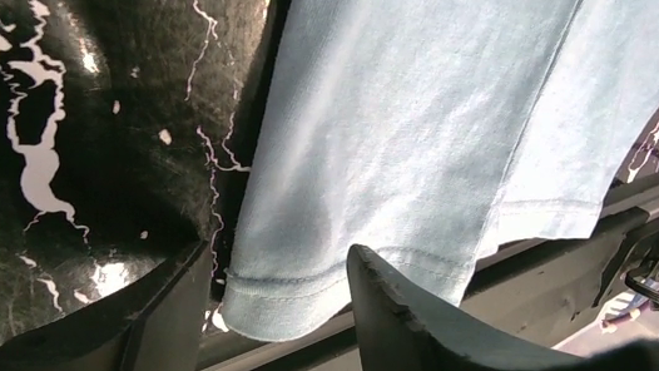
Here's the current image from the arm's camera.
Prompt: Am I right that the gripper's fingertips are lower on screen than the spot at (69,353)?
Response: No.

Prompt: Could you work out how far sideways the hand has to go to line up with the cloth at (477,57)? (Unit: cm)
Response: Maybe 6.9 centimeters to the right.

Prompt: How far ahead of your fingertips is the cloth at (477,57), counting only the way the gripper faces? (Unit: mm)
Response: 61 millimeters in the pointing direction.

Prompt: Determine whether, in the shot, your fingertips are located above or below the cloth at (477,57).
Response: The fingertips appear below the cloth at (477,57) in the shot.

